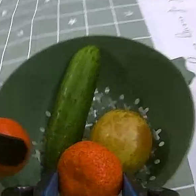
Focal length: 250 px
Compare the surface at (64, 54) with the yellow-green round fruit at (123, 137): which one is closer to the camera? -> The yellow-green round fruit at (123, 137)
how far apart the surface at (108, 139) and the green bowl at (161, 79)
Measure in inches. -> Roughly 3.3 in
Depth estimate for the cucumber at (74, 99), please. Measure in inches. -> Roughly 10.0 in
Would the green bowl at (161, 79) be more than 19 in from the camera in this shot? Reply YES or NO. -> NO
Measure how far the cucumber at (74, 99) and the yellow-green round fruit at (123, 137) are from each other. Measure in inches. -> Roughly 2.6 in
